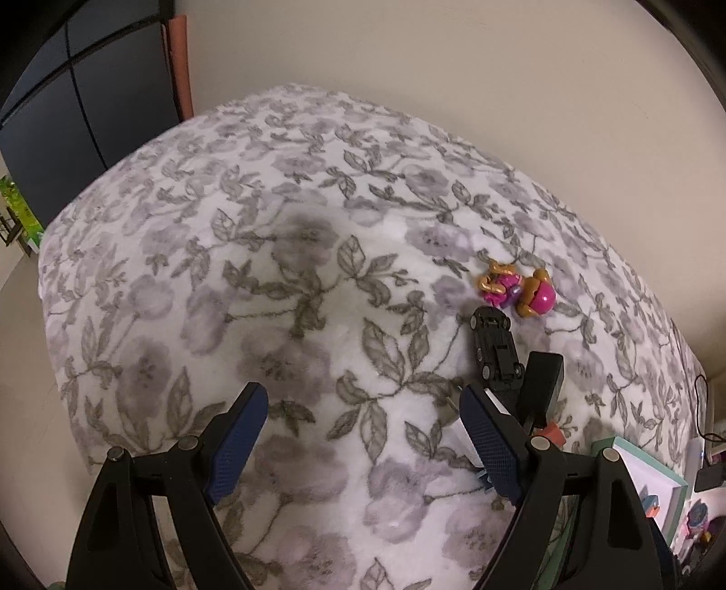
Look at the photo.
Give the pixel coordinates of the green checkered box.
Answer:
I can't find the green checkered box in this picture.
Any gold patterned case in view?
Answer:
Nope.
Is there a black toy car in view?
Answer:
Yep.
